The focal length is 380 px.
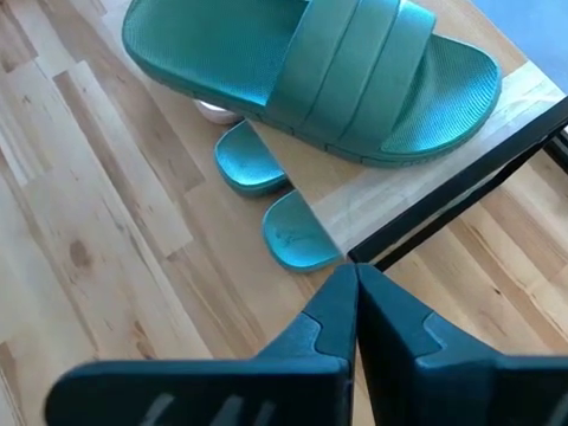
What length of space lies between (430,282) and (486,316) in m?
0.062

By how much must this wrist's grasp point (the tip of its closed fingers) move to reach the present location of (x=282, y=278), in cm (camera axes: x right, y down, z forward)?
(-2.2, 4.7, 28.3)

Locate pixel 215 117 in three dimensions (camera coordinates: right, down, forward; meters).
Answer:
(-0.074, -0.106, 0.437)

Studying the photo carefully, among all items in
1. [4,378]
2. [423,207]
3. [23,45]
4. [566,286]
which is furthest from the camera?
[23,45]

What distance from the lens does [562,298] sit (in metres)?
0.349

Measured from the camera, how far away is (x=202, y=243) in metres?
0.413

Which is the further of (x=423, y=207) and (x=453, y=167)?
(x=453, y=167)

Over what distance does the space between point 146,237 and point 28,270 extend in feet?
0.415

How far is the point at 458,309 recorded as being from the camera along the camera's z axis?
0.359m

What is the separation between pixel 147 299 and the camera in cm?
40.3

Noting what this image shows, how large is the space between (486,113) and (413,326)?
0.689ft

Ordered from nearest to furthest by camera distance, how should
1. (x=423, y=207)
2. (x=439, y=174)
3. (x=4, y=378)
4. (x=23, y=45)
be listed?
(x=423, y=207) < (x=439, y=174) < (x=4, y=378) < (x=23, y=45)

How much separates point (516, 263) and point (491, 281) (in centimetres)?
3.2

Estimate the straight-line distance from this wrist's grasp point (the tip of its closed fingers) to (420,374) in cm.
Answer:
5.3

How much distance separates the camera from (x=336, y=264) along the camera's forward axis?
1.269 feet

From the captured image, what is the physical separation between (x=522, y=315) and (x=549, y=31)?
160.2 cm

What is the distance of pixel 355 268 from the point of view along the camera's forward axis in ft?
0.328

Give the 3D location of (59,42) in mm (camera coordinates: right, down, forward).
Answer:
(-284, -218, 518)

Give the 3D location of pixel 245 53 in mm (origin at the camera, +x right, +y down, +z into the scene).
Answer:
(-25, -108, 265)

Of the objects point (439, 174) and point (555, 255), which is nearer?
point (439, 174)

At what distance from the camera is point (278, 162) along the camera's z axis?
267 millimetres

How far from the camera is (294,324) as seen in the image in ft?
0.229

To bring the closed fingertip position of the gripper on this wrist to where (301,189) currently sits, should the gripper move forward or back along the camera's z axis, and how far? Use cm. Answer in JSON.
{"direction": "forward", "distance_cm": 15.0}

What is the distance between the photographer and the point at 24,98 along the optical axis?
19.58 inches

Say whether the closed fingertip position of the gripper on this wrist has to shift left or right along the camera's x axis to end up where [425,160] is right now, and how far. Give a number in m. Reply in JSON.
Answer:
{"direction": "right", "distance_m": 0.071}

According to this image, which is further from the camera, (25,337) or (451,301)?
(25,337)

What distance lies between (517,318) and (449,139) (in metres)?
0.227
